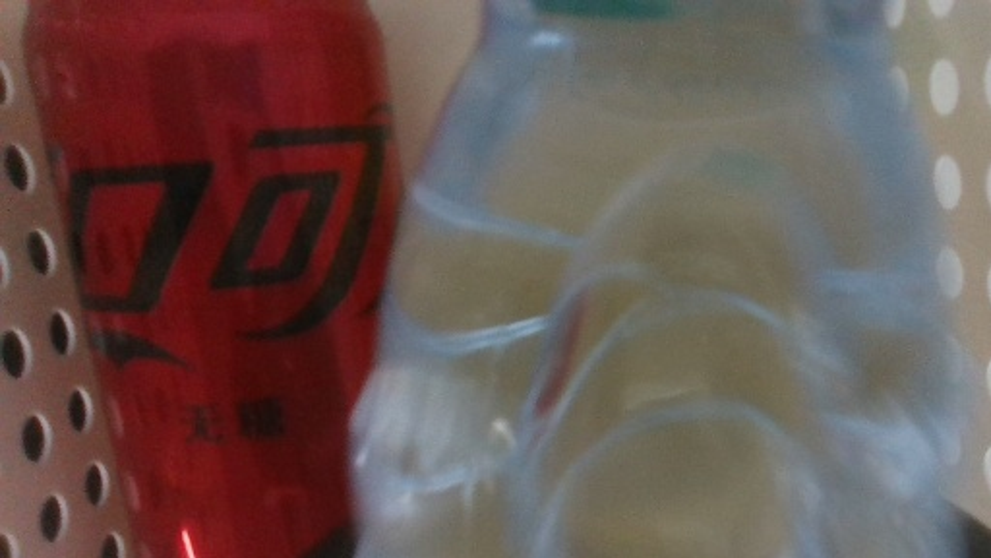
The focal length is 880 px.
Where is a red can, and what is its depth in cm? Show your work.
Position in the image: (204, 291)
Endpoints: (88, 330), (385, 266)
Span in the image = √((385 - 88)² + (330 - 266)²) = 304 px
Physical span ≈ 5.6 cm
Depth = focal length × physical span / span in the image = 880 × 5.6 / 304 = 16.2 cm
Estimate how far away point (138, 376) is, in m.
0.166
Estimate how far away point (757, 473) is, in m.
0.166
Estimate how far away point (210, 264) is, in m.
0.163
